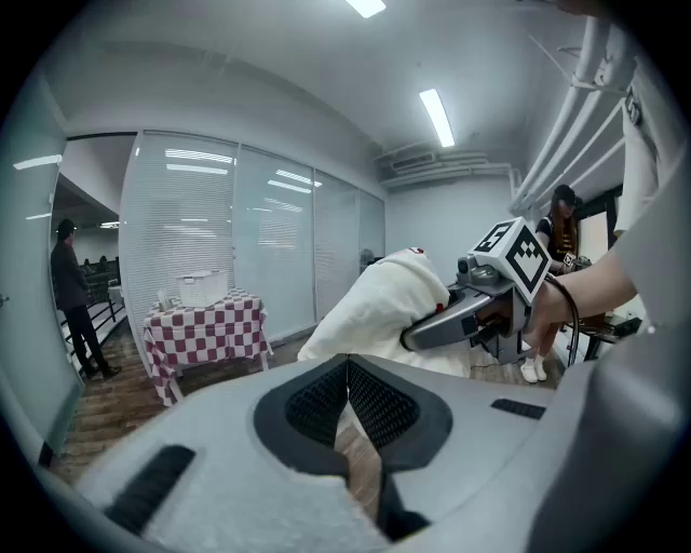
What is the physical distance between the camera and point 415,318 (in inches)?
6.38

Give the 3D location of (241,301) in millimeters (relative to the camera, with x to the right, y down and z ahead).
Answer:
(-752, 189, 1043)

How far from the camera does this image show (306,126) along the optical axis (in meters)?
1.862

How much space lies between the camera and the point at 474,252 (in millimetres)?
192

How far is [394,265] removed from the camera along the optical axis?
6.76 inches

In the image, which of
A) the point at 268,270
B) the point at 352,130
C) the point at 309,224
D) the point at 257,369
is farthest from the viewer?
the point at 352,130

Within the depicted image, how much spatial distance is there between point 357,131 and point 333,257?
2524mm

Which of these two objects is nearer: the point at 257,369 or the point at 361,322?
the point at 361,322

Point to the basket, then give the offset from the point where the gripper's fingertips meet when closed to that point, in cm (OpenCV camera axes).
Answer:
(203,288), offset (-90.4, 3.1, 72.0)

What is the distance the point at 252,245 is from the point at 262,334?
996 mm

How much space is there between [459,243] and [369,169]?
2.410 metres

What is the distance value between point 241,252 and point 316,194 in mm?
1329

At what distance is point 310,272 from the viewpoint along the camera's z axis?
227.0cm

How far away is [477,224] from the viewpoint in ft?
8.566

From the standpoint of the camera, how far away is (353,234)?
290.5 cm

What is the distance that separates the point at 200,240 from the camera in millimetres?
1240

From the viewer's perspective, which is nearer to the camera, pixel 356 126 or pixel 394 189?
pixel 356 126

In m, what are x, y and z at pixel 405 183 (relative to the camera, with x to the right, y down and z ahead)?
(1.280, -2.012, 3.154)
